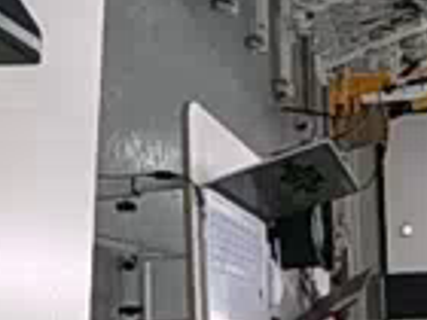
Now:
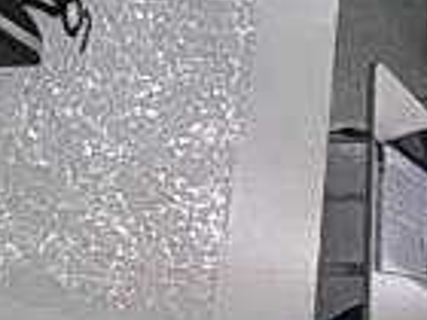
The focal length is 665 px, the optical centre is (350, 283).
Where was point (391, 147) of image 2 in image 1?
[212, 191]
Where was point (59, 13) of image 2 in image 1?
out of view
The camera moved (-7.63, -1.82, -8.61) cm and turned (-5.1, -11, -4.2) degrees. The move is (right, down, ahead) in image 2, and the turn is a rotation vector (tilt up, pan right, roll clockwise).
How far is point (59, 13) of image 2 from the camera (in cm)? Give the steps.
Match in image 1: out of view, so can't triangulate
Depth ≈ 32.3 cm
